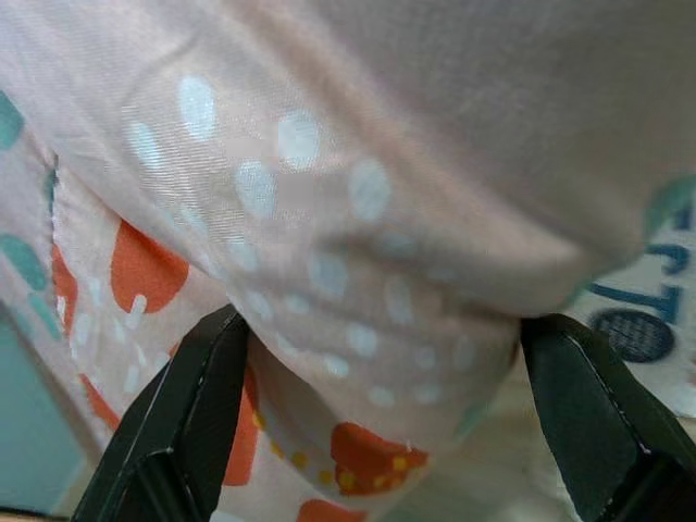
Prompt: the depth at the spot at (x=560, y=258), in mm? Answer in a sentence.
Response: In this image, the depth of the spot at (x=560, y=258) is roughly 72 mm.

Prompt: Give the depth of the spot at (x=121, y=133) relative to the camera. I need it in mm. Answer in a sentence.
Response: Looking through the camera, the spot at (x=121, y=133) is about 78 mm away.

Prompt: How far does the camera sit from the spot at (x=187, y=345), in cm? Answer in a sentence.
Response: The depth of the spot at (x=187, y=345) is 8.4 cm.

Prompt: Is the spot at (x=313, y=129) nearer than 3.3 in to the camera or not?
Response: yes

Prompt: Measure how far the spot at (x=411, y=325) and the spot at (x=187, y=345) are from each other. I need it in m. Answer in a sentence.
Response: Between the spot at (x=411, y=325) and the spot at (x=187, y=345), the distance is 0.043 m.

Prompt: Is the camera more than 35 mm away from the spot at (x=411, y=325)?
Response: yes

